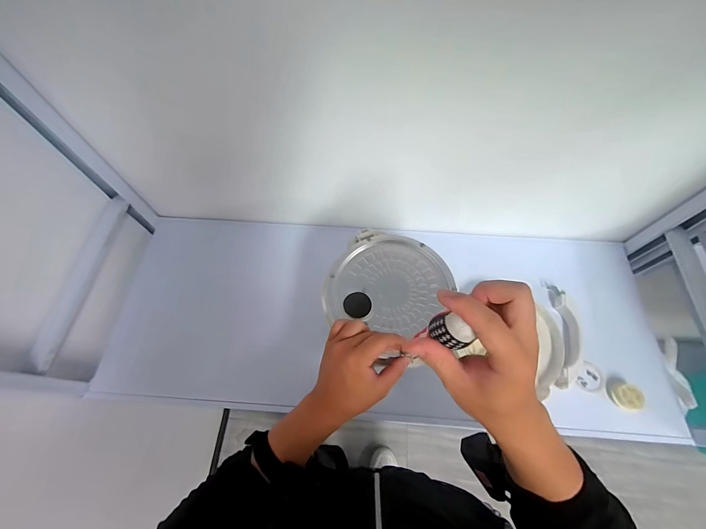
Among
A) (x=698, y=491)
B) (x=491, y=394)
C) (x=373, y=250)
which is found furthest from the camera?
(x=698, y=491)

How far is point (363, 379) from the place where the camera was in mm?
369

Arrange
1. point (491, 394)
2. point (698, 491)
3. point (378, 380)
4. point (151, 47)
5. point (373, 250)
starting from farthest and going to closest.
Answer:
1. point (698, 491)
2. point (151, 47)
3. point (373, 250)
4. point (378, 380)
5. point (491, 394)

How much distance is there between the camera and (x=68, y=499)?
1.918 ft

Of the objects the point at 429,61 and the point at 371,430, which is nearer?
the point at 429,61

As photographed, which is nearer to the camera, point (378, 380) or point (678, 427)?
point (378, 380)

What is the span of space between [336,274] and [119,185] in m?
0.516

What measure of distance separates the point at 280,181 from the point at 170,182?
24.7 centimetres

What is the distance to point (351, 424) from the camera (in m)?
1.442

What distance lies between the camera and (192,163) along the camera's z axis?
27.34 inches

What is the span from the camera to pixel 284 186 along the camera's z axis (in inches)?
31.98

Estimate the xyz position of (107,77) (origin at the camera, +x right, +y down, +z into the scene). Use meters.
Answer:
(-0.408, -0.311, 0.517)

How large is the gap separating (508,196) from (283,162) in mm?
551

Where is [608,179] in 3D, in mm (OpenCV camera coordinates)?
(499, -167, 609)

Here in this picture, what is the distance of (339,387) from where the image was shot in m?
0.373

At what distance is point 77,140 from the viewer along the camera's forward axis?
53.9 cm

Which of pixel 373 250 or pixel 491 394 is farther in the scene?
pixel 373 250

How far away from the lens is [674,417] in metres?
0.557

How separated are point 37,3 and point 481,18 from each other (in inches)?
29.15

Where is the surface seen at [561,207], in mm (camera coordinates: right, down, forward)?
(453, -124, 677)

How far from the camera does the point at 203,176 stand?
0.721 m

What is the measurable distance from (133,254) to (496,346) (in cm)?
80.5

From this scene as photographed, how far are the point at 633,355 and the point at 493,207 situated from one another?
416 mm
